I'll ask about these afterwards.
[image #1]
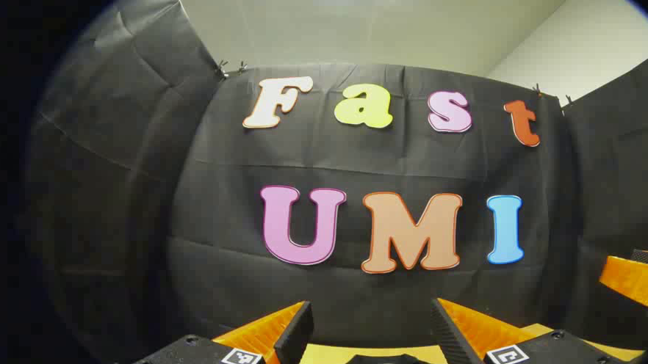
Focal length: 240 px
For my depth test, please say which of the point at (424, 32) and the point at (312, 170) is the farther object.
The point at (424, 32)
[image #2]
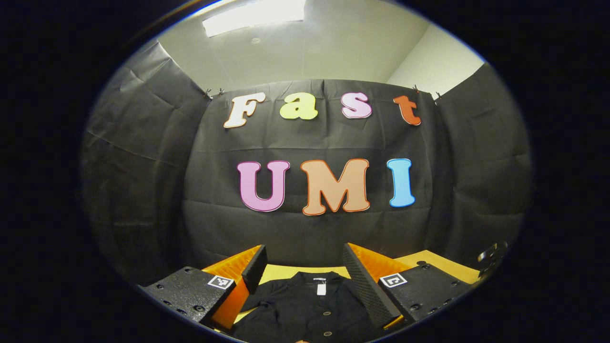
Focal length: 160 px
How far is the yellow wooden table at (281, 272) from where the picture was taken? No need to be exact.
Around 554 mm
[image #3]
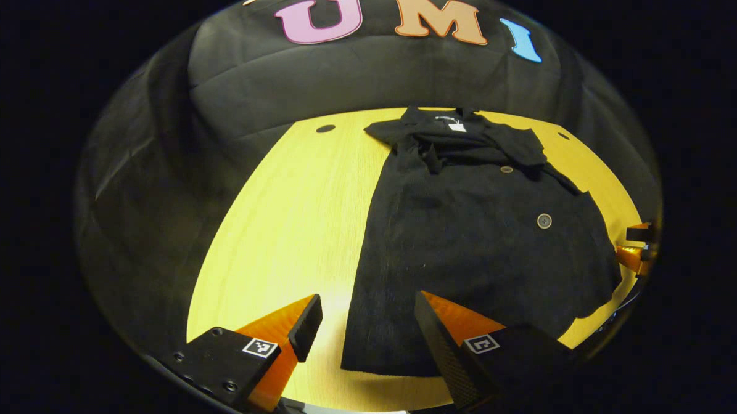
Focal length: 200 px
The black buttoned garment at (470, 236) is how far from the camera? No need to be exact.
Around 194 mm
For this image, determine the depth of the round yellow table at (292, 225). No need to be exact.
Around 240 mm
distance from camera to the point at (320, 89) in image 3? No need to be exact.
Around 537 mm
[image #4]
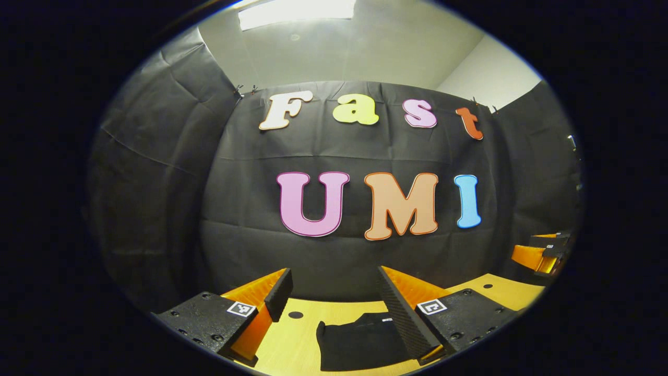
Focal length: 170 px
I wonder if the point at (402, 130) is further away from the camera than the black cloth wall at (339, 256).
Yep
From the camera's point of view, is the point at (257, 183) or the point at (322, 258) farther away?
The point at (257, 183)
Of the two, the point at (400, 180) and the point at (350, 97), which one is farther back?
The point at (350, 97)
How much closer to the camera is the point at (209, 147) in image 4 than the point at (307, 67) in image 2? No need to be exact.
1041 mm
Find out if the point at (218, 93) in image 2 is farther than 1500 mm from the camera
Nope
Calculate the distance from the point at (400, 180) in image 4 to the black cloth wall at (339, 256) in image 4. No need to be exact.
Around 415 mm
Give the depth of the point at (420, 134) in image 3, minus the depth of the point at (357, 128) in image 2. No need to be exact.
-449 mm
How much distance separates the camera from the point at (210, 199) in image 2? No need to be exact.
Around 759 mm
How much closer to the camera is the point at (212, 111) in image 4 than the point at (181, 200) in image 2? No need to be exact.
101 mm
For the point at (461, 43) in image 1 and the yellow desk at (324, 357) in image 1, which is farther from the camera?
The point at (461, 43) in image 1
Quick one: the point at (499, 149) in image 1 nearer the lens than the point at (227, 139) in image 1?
Yep
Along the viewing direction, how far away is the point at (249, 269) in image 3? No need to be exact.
Around 193 mm
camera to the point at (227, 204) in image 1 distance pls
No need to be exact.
Around 850 mm
